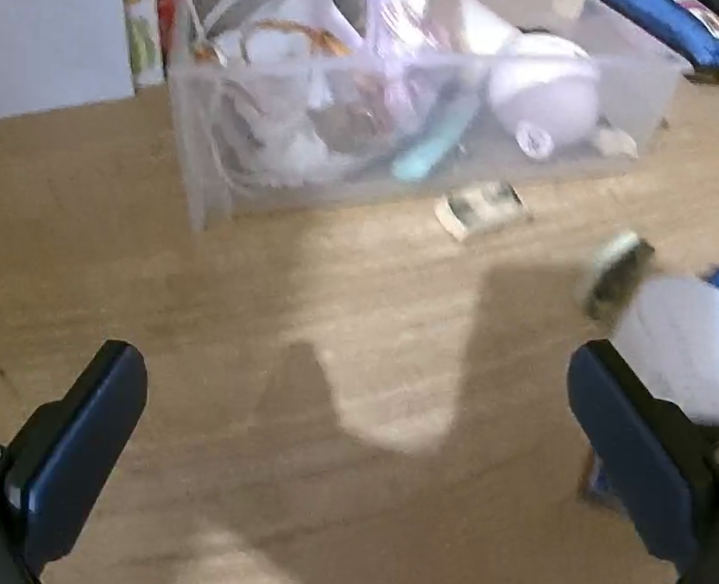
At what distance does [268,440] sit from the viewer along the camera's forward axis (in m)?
0.17

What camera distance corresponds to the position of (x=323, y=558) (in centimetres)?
14.1

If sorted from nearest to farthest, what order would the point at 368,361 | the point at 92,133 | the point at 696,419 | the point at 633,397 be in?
the point at 633,397 < the point at 696,419 < the point at 368,361 < the point at 92,133

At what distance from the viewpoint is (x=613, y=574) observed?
13.6 cm

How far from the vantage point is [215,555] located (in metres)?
0.14

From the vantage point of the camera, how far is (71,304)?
7.50 inches

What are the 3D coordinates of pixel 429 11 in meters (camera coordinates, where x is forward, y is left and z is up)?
(0.203, -0.031, 0.119)

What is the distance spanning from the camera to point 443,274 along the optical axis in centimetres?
21.8

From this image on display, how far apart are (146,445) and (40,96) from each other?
0.24 m

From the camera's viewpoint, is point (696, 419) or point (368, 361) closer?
point (696, 419)

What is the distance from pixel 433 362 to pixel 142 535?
0.375ft

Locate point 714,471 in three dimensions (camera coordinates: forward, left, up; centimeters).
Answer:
(6.3, -5.2, -2.9)

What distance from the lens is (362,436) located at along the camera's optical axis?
0.554 feet

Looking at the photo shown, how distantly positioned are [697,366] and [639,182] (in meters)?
0.16

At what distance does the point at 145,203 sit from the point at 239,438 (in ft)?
0.42

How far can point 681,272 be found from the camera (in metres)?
0.23

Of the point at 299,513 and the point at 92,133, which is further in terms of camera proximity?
the point at 92,133

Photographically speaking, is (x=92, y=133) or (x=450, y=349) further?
(x=92, y=133)

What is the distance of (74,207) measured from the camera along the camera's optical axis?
0.739ft

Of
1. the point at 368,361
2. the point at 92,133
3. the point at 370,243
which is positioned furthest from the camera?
the point at 92,133

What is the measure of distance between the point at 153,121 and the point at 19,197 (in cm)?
9.1

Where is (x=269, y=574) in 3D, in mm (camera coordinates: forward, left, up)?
(136, 25, -82)

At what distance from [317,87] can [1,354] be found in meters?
0.16
